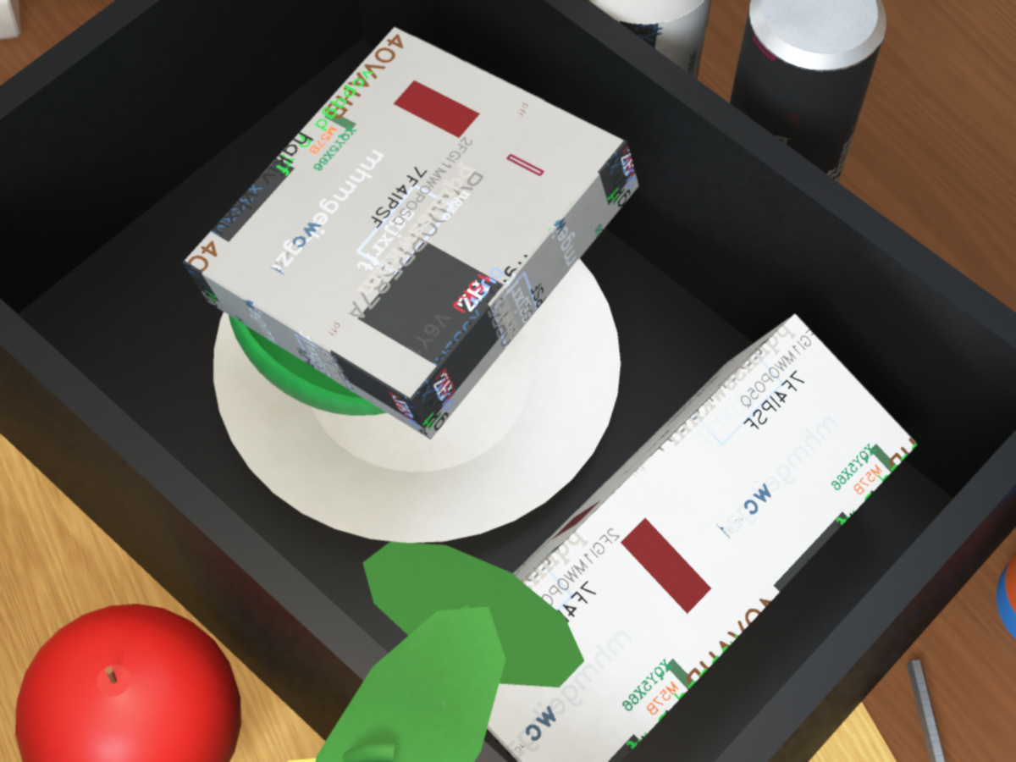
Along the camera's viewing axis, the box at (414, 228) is 71 centimetres out.
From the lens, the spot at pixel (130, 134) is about 80 centimetres away.
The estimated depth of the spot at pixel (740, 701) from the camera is 74 centimetres.
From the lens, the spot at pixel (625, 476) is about 71 centimetres away.
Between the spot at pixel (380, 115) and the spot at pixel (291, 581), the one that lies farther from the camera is the spot at pixel (380, 115).
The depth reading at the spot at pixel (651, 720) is 67 centimetres.
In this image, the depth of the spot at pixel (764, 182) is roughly 73 centimetres.
